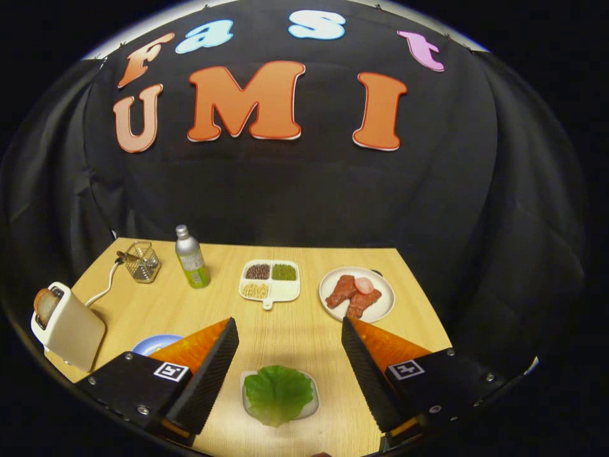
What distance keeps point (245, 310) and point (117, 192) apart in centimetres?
95.2

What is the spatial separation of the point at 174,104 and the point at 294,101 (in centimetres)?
39.7

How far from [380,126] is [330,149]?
0.535 ft

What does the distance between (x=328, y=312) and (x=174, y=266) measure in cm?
49.9

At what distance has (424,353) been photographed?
7.9cm

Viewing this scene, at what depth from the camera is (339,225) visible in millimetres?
690

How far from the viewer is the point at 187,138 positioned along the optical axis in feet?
1.740

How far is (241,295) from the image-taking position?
19.41 inches

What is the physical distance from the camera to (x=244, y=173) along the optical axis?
1.954 feet

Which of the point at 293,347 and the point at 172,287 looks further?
the point at 172,287

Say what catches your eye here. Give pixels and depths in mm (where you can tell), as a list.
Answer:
- small white tray [311, 407]
- green leaf [277, 392]: 245 mm
- small wire grater [143, 261]
- green bottle [191, 258]: 438 mm
- white toaster [70, 327]
- blue plate [153, 344]: 284 mm

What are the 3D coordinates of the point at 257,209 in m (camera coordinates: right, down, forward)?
(-0.153, -0.074, 0.670)

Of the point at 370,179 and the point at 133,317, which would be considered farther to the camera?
the point at 370,179

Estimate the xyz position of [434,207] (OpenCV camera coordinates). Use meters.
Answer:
(0.450, -0.086, 0.620)

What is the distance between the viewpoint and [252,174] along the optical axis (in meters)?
0.595

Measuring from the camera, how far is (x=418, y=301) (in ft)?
1.590

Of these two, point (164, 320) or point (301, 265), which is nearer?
point (164, 320)

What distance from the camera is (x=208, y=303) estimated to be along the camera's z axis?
45.4 cm
